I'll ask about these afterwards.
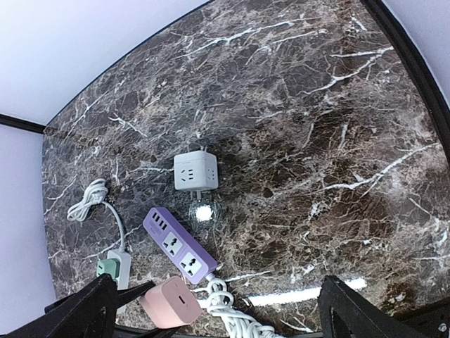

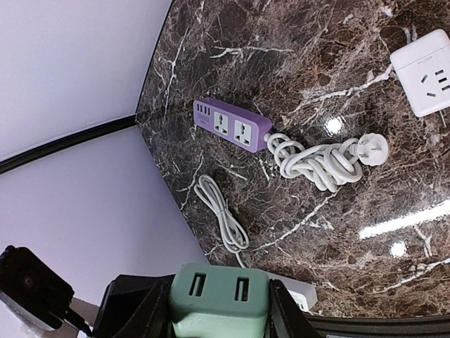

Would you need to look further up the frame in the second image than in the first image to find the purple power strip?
yes
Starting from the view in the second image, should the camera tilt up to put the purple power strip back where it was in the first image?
yes
